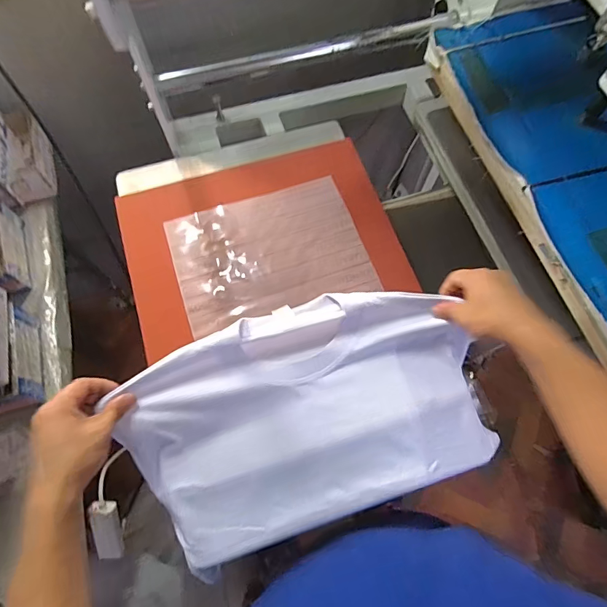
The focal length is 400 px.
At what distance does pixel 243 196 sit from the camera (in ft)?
2.107

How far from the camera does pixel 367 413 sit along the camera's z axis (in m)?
0.523

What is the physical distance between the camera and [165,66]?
29.32 inches

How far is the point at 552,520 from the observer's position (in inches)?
49.38

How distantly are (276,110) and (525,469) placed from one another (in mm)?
1334

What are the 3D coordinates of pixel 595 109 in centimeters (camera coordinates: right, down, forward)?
(38.2, -25.5, 52.1)

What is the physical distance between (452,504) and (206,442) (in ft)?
3.639

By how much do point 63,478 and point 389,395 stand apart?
1.237ft

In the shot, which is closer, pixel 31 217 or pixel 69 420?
pixel 69 420

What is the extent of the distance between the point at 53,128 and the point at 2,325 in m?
0.422

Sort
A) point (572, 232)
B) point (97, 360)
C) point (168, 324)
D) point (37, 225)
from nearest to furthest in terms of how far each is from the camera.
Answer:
point (572, 232), point (168, 324), point (37, 225), point (97, 360)

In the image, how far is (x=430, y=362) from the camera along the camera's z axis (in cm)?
53.6

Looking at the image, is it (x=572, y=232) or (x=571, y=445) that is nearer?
(x=571, y=445)

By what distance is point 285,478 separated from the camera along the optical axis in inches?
19.57

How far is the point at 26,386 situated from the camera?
0.608m

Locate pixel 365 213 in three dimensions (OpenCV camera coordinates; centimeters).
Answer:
(9.7, -14.1, 62.1)

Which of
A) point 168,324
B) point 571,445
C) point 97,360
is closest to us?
point 571,445

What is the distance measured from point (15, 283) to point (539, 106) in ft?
2.850

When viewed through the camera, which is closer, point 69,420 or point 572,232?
point 69,420

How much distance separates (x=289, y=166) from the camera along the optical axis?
2.173 feet

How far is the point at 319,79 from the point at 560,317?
2.162 feet

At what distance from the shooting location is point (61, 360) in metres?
0.687

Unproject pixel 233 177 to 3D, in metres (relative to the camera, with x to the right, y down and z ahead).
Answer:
(-0.116, -0.211, 0.663)
